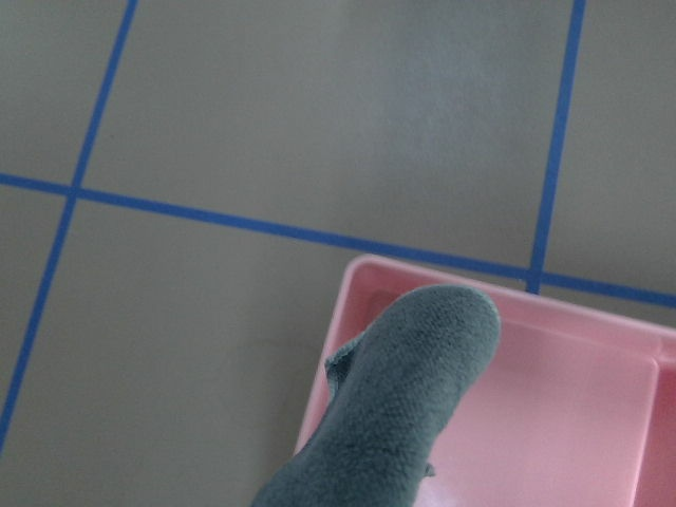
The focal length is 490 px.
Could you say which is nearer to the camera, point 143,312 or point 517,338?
point 517,338

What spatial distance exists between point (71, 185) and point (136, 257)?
94 millimetres

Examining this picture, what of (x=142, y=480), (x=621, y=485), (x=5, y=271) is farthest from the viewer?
(x=5, y=271)

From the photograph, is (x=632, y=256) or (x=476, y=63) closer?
(x=632, y=256)

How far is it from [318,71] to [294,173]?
0.312 feet

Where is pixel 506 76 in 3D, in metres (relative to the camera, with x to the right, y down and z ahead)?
(0.141, -0.148, 0.411)

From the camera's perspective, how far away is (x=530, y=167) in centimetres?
39.8

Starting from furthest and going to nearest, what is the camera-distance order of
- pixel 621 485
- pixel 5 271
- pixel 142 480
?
pixel 5 271 > pixel 142 480 > pixel 621 485

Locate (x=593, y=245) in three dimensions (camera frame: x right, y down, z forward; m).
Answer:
(0.199, -0.005, 0.384)

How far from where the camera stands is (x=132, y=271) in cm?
42.4

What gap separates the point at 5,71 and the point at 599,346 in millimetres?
583

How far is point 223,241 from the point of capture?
16.50 inches

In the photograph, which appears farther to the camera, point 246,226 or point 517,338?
point 246,226

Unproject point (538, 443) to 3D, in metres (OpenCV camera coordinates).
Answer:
(0.149, 0.143, 0.365)

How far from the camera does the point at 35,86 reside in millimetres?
462

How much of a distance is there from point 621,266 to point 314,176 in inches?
10.05

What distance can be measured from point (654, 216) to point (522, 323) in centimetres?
13.5

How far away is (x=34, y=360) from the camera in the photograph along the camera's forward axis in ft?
1.39

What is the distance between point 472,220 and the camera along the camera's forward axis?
1.303 ft

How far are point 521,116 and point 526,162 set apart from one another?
0.04m

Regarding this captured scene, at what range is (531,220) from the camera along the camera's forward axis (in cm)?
39.2

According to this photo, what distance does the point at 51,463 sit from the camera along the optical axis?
1.339 ft

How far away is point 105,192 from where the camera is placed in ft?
1.44
